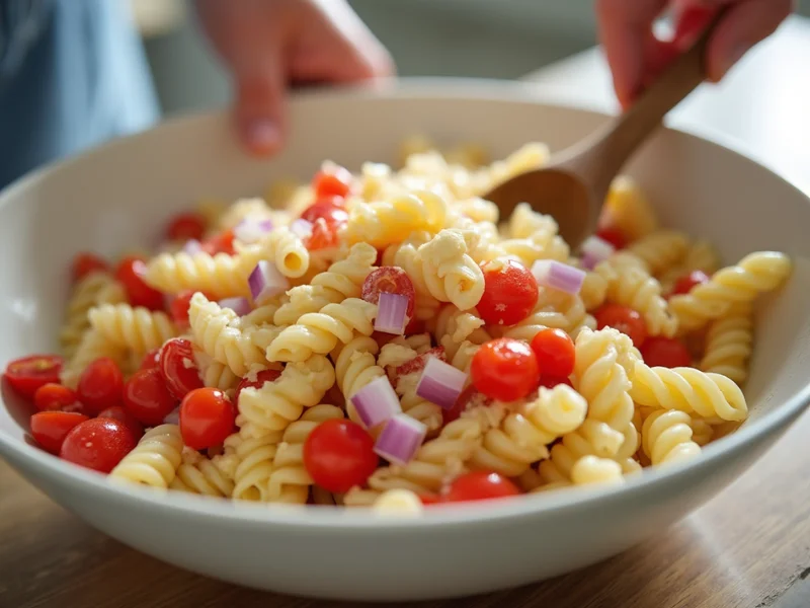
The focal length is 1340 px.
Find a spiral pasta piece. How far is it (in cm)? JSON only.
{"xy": [689, 392], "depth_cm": 47.3}
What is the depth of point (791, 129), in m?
0.791
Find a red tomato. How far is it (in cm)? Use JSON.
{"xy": [339, 455], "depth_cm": 44.2}
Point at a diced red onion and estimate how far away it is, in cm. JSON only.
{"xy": [400, 439], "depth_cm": 44.6}
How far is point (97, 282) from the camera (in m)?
0.603
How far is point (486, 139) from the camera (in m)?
0.703
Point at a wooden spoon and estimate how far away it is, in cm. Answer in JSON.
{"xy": [600, 153], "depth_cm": 60.5}
